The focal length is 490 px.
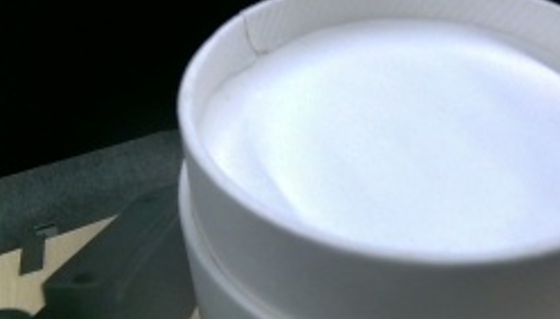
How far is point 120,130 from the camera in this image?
4.273ft

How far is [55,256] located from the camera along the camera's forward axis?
50.1 centimetres

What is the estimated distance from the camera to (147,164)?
1671 millimetres

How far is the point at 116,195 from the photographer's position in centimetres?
158.6

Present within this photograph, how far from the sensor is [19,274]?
0.49 meters

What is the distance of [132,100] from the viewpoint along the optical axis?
49.11 inches
